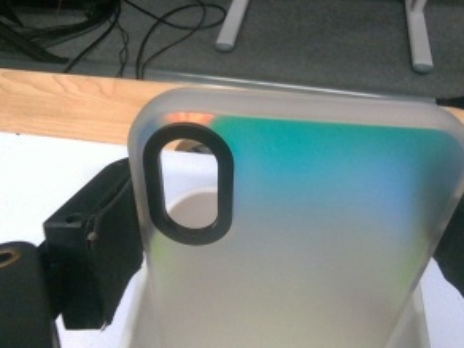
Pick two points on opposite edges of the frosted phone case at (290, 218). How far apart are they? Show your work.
Real span ≈ 6.8 cm
Edges: (140, 218), (448, 218)
Span in the image = 448 − 140 = 308 px
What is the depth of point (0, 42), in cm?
132.0
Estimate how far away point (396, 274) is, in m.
0.083
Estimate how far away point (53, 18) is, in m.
1.451
